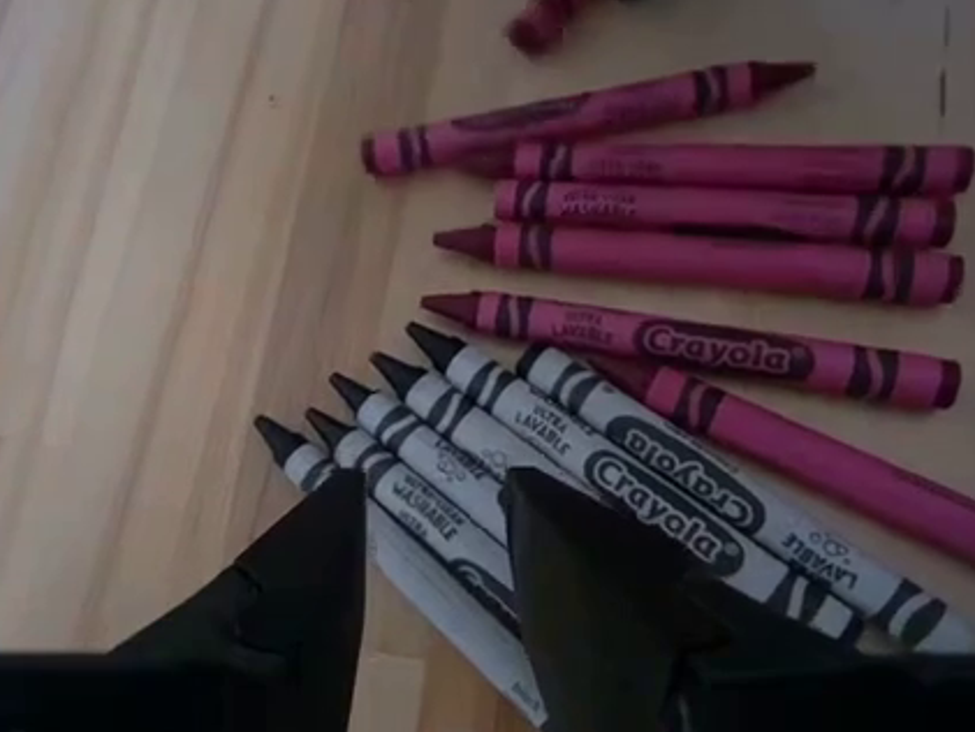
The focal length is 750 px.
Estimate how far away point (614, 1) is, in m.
0.168
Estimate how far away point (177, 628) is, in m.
0.061
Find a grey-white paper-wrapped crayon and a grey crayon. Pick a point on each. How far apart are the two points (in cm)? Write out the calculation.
Grey-white paper-wrapped crayon: at (580, 450), depth ≈ 13.1 cm
Grey crayon: at (436, 459), depth ≈ 13.9 cm
Gap in the image plane ≈ 2.5 cm
Depth gap = 13.9 - 13.1 = 0.8 cm
Total distance = √(gap in the image plane² + depth gap²) = √(2.5² + 0.8²) = 2.6 cm
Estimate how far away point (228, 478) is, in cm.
15.8
